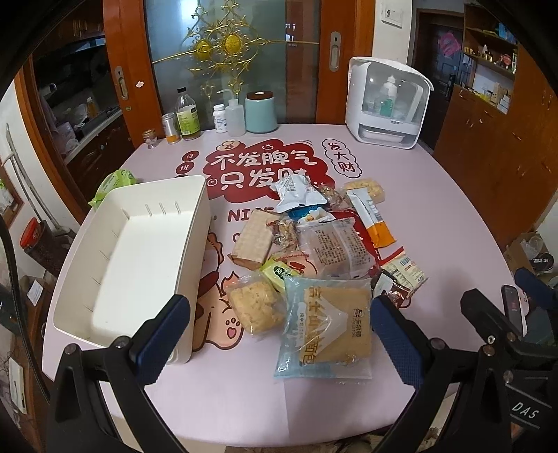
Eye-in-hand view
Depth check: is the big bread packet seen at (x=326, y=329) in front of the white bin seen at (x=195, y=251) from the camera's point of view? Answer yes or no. yes
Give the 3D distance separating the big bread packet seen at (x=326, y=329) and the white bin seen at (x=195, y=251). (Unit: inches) roughly 8.5 in
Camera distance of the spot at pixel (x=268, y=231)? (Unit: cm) roughly 37.4 cm
